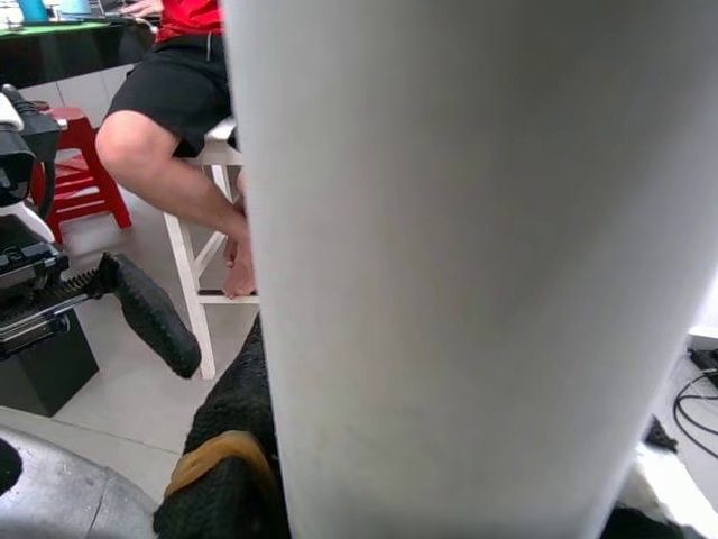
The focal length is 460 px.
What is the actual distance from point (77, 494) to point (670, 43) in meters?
0.429

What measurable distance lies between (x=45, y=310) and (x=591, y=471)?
0.749 ft

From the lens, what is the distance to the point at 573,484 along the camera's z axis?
0.062m

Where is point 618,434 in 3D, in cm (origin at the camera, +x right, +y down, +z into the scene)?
(3.5, 2.3, 6.0)

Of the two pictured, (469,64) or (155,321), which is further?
(155,321)

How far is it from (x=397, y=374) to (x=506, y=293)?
16mm

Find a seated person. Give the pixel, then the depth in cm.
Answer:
(180, 113), 84.3 cm

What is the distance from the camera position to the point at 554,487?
62 millimetres

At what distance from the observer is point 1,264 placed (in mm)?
188

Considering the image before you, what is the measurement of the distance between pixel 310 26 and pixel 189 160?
2.999ft

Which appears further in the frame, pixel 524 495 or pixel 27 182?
pixel 27 182

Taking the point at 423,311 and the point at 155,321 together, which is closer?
the point at 423,311

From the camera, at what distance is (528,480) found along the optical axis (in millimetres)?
62

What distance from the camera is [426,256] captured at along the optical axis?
5.2 centimetres

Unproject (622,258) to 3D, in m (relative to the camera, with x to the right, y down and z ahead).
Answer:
(0.030, -0.001, 0.051)

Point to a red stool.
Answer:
(79,168)

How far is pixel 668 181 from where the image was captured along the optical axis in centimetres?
5.0

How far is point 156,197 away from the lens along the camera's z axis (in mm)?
850

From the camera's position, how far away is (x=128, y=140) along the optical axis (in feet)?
2.637
